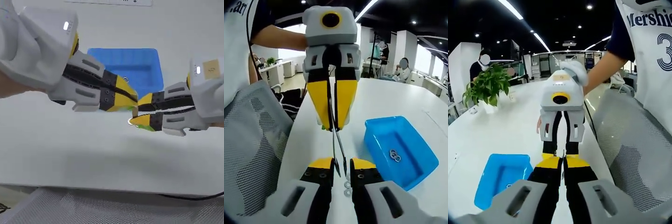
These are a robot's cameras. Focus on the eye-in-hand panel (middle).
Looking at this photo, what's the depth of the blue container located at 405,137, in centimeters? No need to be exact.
20 centimeters

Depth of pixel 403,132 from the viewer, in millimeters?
212 millimeters

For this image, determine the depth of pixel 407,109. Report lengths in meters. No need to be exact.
0.35 meters

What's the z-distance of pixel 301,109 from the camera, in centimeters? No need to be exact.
34 centimeters

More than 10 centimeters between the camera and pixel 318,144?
yes

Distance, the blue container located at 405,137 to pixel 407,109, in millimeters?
216 millimeters

